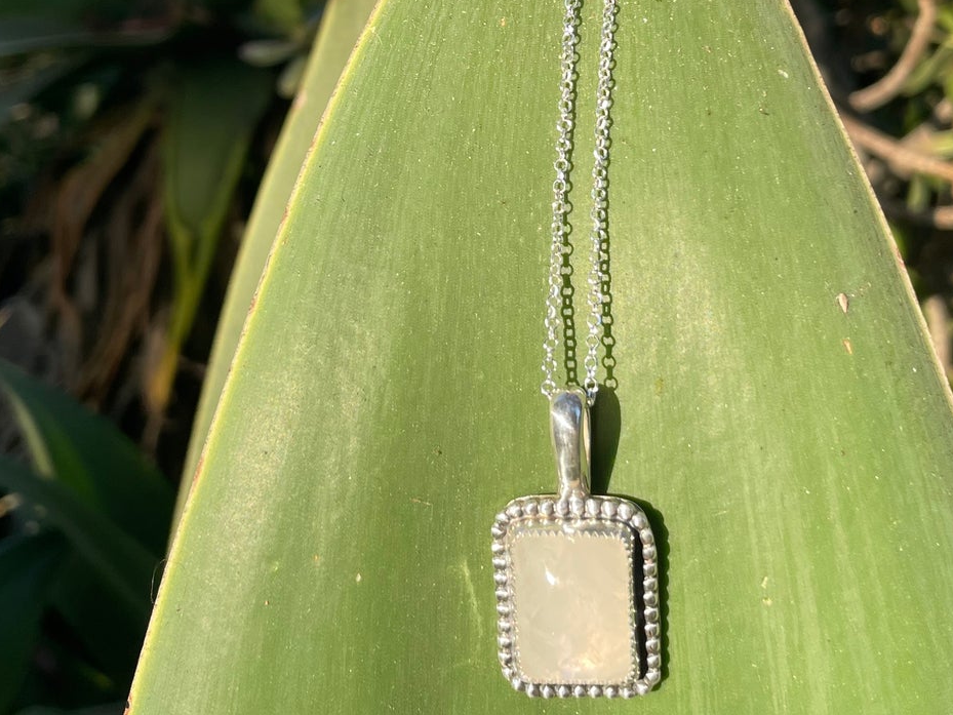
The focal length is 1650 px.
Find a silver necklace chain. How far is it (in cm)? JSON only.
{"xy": [602, 96], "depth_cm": 21.0}
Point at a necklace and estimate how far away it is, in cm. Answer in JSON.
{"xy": [579, 531], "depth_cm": 20.1}
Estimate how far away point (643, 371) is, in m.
0.208
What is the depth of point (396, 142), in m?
0.208
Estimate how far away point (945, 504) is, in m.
0.187
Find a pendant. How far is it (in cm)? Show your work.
Position in the image: (574, 580)
Endpoints: (558, 393), (586, 693)
Span in pixels = √((586 - 558)² + (693 - 393)²) = 301 px
True span ≈ 3.7 cm
Distance from the camera = focal length × true span / span in pixels = 1650 × 3.7 / 301 = 20.3 cm
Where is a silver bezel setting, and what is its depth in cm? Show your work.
Position in the image: (639, 589)
Endpoints: (560, 499), (610, 696)
Span in pixels = √((610 - 560)² + (696 - 499)²) = 203 px
True span ≈ 2.5 cm
Distance from the camera = focal length × true span / span in pixels = 1650 × 2.5 / 203 = 20.3 cm
